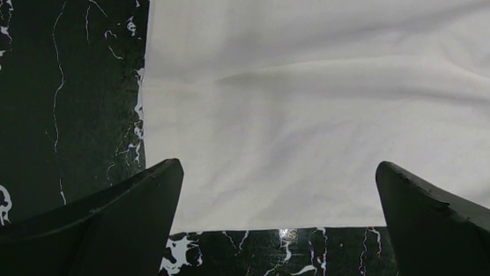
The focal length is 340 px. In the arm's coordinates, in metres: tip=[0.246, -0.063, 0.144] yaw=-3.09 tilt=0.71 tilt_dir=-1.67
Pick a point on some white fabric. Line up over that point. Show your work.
White fabric: at (326, 44)
Spot straight below the gripper: (258, 123)
Gap right in the image ~ 0.053 m
Gap up in the image ~ 0.064 m
Image right, in the arm's axes = (cos(yaw), sin(yaw)) = (cos(-3.09), sin(-3.09)) = (-0.999, -0.052)
Image up, in the arm's axes = (-sin(yaw), cos(yaw)) = (0.052, -0.999)
Move = gap right * image right + gap up * image up = 0.053 * (-0.999, -0.052) + 0.064 * (0.052, -0.999) = (-0.050, -0.067) m
Goal = tip + move = (0.246, -0.063) + (-0.050, -0.067) = (0.196, -0.130) m
Distance to move = sqrt((-0.050)**2 + (-0.067)**2) = 0.084 m
Lined up to begin with (within 0.02 m)? 0.084 >= 0.02, so no
